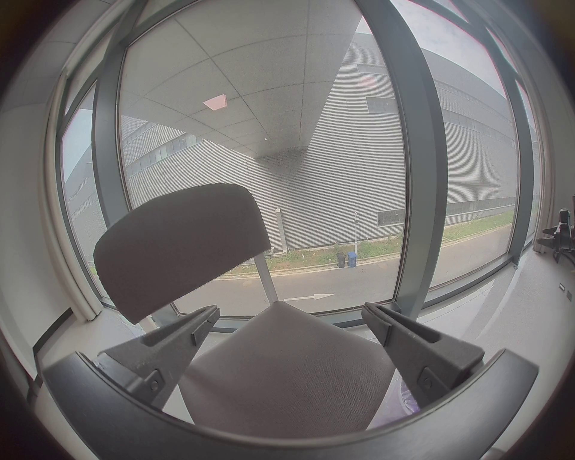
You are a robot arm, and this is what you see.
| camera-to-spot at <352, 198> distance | 58.5 cm |
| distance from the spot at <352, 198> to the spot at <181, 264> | 60.1 cm |
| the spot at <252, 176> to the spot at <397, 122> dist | 63.1 cm |
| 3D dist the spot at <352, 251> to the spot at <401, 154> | 46.8 cm |
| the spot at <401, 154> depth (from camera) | 50.2 cm |
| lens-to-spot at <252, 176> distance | 58.1 cm |
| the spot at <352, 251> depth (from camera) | 67.2 cm |
